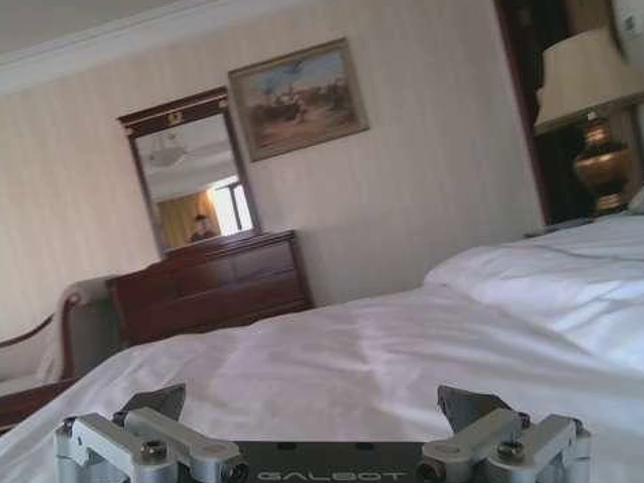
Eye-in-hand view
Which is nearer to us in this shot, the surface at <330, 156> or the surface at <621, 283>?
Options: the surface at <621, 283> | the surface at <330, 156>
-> the surface at <621, 283>
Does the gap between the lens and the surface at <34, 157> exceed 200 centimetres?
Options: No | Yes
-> Yes
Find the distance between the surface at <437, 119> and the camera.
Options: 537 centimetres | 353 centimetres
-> 353 centimetres
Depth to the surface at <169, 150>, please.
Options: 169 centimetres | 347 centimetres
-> 347 centimetres
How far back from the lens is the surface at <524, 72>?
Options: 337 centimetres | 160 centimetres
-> 337 centimetres
